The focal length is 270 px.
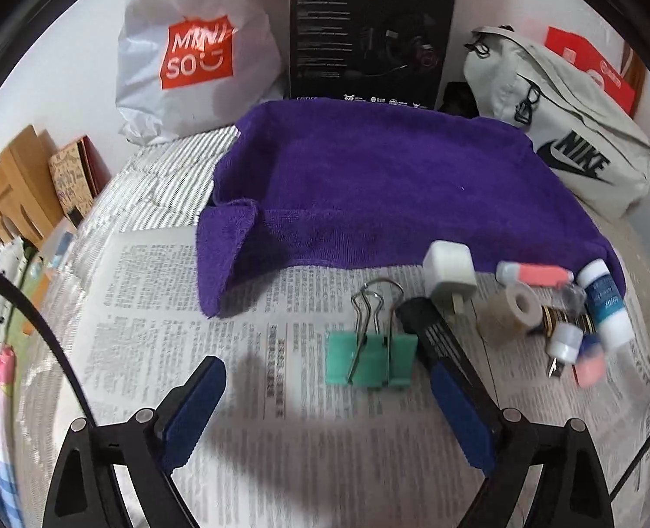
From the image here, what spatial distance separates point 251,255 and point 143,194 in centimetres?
18.0

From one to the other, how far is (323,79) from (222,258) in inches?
12.01

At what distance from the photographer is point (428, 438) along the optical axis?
0.330 feet

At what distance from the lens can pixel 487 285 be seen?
0.16m

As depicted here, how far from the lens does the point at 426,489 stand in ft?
0.27

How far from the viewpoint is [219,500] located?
7.8 cm

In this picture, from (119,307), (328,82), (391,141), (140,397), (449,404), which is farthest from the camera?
(328,82)

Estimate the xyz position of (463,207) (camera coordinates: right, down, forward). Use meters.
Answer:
(0.115, -0.050, 0.199)

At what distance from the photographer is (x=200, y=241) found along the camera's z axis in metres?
0.13

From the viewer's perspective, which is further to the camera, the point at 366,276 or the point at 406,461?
the point at 366,276

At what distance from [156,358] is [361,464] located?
0.398 ft

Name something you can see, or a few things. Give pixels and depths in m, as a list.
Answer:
- green binder clip (370, 360): 0.114 m

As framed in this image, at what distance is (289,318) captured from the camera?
0.465 ft

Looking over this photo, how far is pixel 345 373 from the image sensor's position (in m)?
0.12

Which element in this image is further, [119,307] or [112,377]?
[119,307]

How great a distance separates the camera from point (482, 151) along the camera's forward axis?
0.27 m

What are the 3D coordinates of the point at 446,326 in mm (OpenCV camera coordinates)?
(64, 32, 127)

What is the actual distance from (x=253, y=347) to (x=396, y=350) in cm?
7.2
